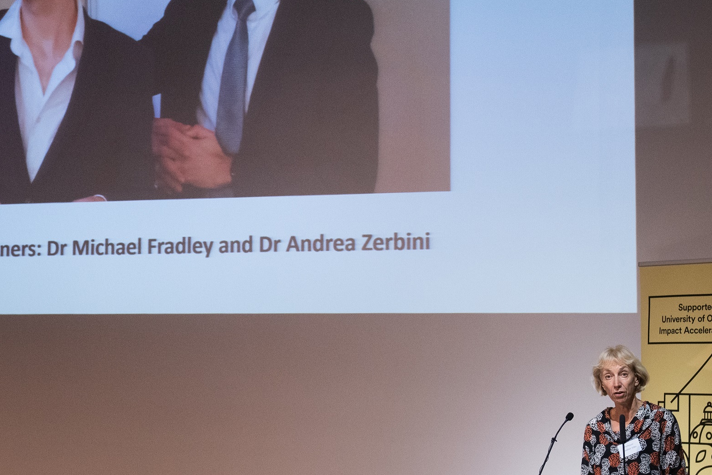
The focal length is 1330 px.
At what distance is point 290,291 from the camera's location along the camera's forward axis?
6.37 meters

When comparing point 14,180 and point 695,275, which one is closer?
point 695,275

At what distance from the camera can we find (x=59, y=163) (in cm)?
671

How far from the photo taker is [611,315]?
597 cm

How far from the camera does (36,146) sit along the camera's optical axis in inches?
266

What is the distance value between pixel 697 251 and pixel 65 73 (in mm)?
3218

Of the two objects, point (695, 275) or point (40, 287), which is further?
point (40, 287)

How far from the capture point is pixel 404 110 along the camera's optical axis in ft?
20.5

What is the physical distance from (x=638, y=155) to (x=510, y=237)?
698mm

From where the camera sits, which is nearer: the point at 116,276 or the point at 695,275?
the point at 695,275

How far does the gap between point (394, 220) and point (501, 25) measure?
3.32ft

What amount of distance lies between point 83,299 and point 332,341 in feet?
4.26

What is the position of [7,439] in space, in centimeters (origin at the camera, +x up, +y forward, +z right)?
(-105, 691, -181)

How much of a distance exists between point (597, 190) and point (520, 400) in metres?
1.02

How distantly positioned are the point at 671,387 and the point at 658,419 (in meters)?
1.26

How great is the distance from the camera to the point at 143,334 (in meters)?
6.70

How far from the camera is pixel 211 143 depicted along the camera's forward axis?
6.50 m

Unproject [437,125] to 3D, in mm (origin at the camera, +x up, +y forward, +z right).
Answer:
(516, 6165, 378)

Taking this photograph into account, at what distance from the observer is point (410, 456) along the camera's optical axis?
6.25 metres

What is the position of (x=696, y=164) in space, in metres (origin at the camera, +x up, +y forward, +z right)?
(0.33, 5.97, 1.52)

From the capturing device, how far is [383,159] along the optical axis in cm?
624
